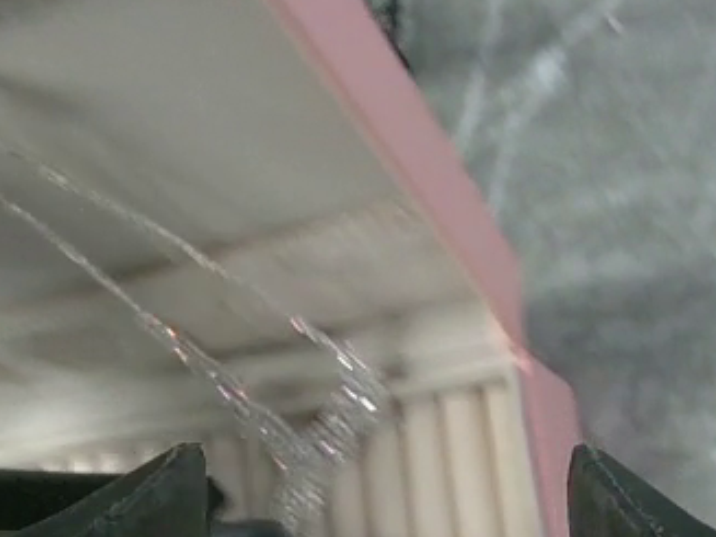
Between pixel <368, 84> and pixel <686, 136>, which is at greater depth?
Pixel <686, 136>.
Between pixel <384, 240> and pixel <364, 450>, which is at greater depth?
Pixel <364, 450>.
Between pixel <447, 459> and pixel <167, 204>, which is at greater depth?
Pixel <447, 459>.
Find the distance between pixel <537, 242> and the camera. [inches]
12.9 in.
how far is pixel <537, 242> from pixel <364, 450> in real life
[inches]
4.5 in.
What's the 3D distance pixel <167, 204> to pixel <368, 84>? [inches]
2.6 in.
